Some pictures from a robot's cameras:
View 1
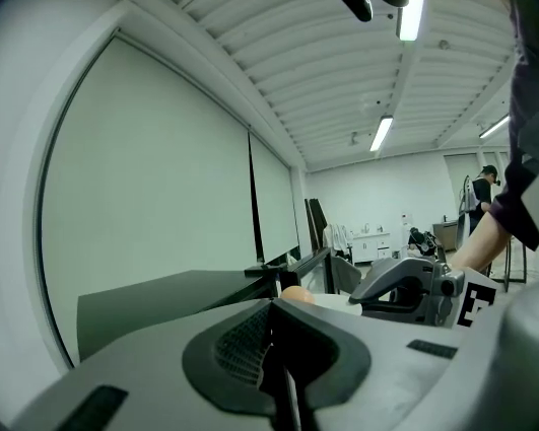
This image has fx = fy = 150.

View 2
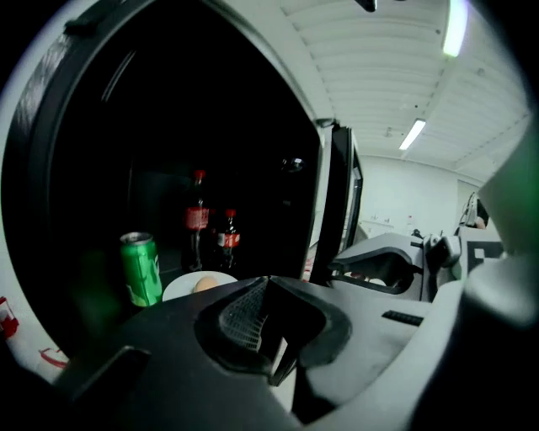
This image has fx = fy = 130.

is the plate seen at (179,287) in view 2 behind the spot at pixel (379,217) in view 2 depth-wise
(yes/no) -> no
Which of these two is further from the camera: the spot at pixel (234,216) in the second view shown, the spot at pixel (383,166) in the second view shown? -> spot at pixel (383,166) in the second view shown
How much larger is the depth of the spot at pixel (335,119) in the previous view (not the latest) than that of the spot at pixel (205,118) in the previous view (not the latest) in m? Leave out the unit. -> 1.14
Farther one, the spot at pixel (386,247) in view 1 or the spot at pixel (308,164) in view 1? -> spot at pixel (308,164) in view 1
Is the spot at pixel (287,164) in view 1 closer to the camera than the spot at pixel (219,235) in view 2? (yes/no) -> no
